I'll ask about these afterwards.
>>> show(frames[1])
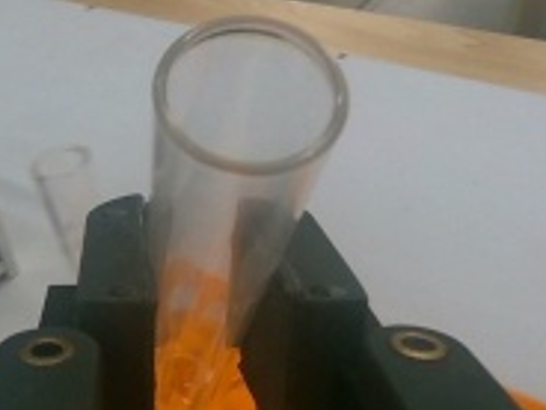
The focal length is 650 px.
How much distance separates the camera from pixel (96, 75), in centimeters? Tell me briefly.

Maybe 41.3 cm.

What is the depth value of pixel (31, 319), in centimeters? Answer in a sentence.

It's 26.0 cm away.

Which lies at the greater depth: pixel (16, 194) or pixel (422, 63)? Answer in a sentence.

Pixel (422, 63) is the farther one.

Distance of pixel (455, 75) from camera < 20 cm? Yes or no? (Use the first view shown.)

no

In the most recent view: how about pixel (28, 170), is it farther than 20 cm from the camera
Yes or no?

yes

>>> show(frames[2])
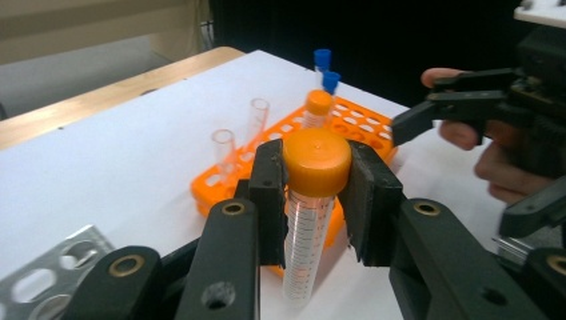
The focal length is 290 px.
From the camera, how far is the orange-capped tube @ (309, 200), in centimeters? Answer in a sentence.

The depth is 9.6 cm.

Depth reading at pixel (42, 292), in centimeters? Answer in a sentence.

It's 15.5 cm away.

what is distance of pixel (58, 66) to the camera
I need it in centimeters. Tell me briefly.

Around 175.7 cm.

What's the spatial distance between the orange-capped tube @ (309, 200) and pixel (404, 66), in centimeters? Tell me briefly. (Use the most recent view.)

Roughly 106.0 cm.

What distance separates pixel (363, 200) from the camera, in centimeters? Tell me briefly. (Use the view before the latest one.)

Maybe 32.4 cm.

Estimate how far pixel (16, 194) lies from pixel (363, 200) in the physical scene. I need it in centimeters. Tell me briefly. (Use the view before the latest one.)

Roughly 17.5 cm in a straight line.

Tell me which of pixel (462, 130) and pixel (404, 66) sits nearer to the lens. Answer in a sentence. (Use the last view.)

Pixel (462, 130) is nearer the lens.

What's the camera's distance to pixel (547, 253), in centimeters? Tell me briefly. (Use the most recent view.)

6.0 cm or so.

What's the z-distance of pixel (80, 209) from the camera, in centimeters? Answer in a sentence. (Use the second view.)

It's roughly 28.2 cm from the lens.

